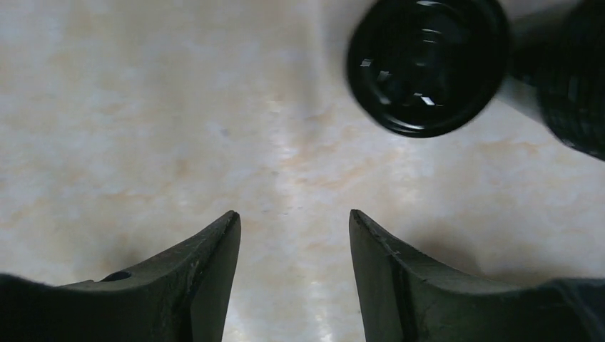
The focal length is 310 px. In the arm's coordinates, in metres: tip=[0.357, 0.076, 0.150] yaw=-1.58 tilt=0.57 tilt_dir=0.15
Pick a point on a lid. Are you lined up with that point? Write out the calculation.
Lid: at (427, 58)
Going straight down, the gripper lands at: (311, 151)
Error right in the picture ~ 0.073 m
Error up in the picture ~ 0.076 m
Picture right, in the arm's axes = (cos(yaw), sin(yaw)) = (cos(-1.58), sin(-1.58)) = (-0.009, -1.000)
Picture up, in the arm's axes = (-sin(yaw), cos(yaw)) = (1.000, -0.009)
Move = error right * picture right + error up * picture up = 0.073 * (-0.009, -1.000) + 0.076 * (1.000, -0.009) = (0.075, -0.074) m
Goal = tip + move = (0.357, 0.076) + (0.075, -0.074) = (0.432, 0.002) m
Length of the move = sqrt(0.075**2 + (-0.074)**2) = 0.105 m
Lined up (within 0.02 m)? 0.105 >= 0.02, so no
